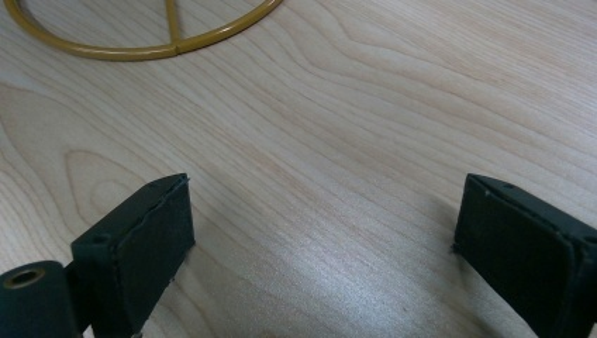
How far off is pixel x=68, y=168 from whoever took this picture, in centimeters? Around 11.1 cm.
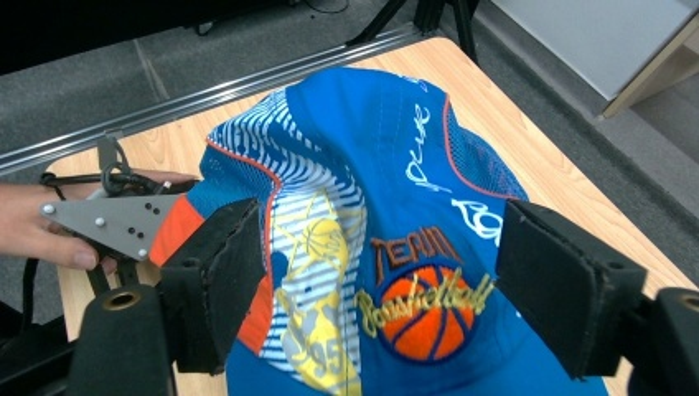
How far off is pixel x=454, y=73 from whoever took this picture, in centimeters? Around 54.5 cm.
